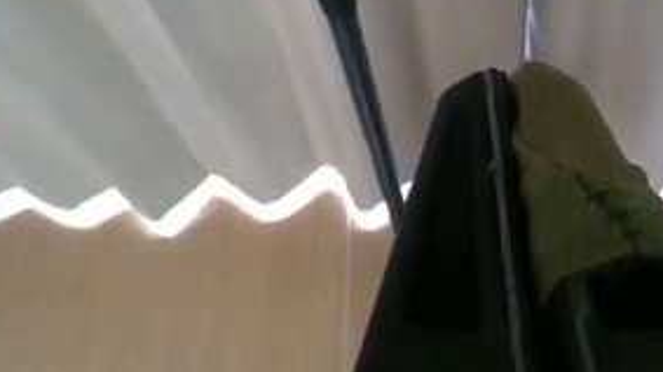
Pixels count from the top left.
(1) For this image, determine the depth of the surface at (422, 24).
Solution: 90.4 centimetres.
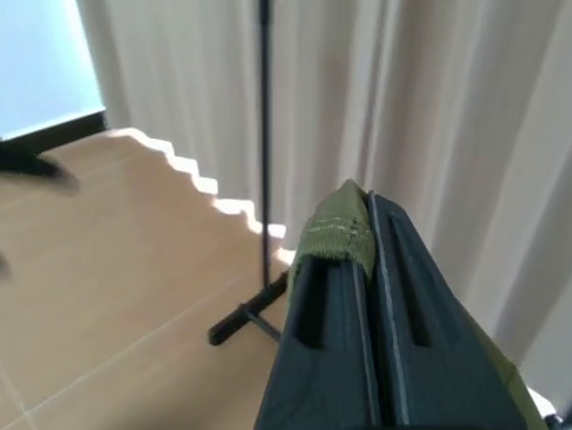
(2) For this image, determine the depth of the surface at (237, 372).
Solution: 103.9 centimetres.
